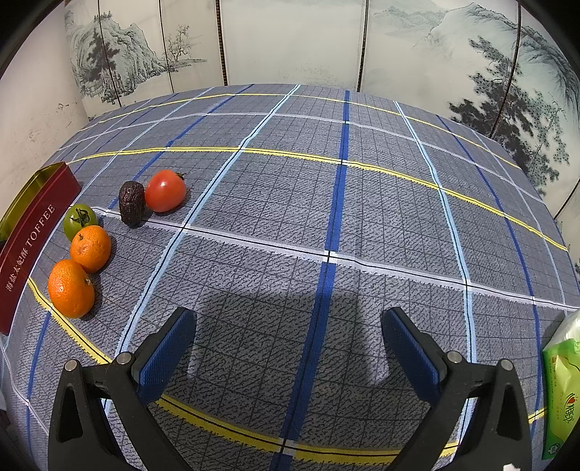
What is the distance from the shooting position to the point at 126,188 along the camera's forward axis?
13.3 centimetres

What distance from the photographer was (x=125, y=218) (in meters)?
0.139

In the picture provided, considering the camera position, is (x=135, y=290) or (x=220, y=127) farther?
(x=220, y=127)

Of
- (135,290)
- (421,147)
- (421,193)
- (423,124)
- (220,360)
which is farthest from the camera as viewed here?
(423,124)

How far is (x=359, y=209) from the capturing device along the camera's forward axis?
0.521 feet

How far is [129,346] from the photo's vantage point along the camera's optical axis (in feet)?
0.319

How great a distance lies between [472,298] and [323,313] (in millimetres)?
110

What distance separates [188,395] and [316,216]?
0.451 ft

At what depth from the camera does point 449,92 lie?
17.05 inches

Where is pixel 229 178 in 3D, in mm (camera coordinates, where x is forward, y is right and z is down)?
(182, -50, -58)

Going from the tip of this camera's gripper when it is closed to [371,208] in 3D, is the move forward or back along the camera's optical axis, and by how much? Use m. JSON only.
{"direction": "forward", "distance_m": 0.030}

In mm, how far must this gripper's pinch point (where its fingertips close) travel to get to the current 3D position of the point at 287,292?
13

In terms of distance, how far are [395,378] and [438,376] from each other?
0.045 meters

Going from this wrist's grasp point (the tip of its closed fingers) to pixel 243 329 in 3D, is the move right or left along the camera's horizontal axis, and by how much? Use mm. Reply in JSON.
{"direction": "left", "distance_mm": 24}

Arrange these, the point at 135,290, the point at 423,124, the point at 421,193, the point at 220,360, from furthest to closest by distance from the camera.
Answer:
the point at 423,124
the point at 421,193
the point at 135,290
the point at 220,360

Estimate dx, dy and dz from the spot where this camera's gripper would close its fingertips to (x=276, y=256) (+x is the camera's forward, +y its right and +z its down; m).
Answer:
(0.006, -0.008, -0.030)

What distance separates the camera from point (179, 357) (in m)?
0.084

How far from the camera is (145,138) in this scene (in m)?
0.258

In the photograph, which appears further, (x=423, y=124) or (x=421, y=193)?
(x=423, y=124)

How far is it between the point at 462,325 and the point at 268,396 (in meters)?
0.123

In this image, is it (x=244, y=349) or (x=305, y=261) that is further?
(x=305, y=261)

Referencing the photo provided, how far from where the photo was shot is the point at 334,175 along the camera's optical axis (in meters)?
0.183

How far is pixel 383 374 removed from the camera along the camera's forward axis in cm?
9.2

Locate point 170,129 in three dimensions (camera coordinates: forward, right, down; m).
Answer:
(0.263, -0.173, -0.171)

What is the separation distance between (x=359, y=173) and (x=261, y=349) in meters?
0.164

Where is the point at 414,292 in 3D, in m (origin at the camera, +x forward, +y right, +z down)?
(0.119, 0.077, 0.029)

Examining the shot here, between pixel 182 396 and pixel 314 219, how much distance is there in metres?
0.137
